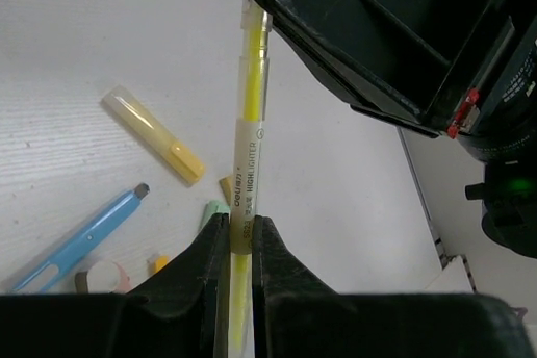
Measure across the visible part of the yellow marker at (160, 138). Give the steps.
Real size ≈ 11.7 cm
Edges: (111, 91), (200, 177)
Size in the image = √((200 − 111)² + (177 − 91)²) = 124 px
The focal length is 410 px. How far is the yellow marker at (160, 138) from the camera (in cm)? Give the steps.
Depth = focal length × real size ÷ size in the image = 410 × 11.7 ÷ 124 = 38.7 cm
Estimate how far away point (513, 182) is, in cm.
23.6
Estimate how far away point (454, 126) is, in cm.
15.6
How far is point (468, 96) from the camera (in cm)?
15.4
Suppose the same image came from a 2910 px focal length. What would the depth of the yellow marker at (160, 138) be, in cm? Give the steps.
Depth = focal length × real size ÷ size in the image = 2910 × 11.7 ÷ 124 = 274.6 cm
